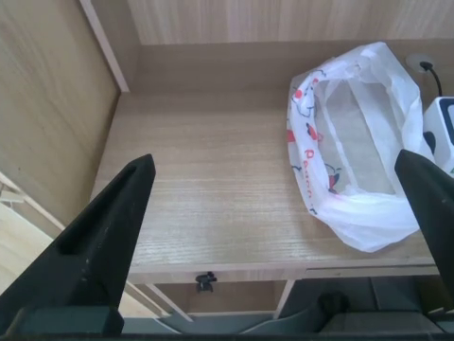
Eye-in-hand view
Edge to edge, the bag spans twenty centimetres.
